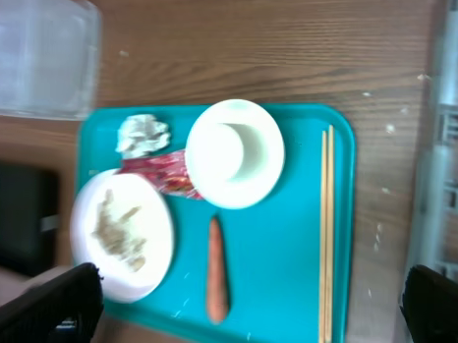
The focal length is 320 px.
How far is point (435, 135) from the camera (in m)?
0.31
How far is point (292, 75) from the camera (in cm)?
37.4
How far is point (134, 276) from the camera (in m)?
0.46
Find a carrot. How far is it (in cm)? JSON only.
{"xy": [216, 275], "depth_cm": 39.0}
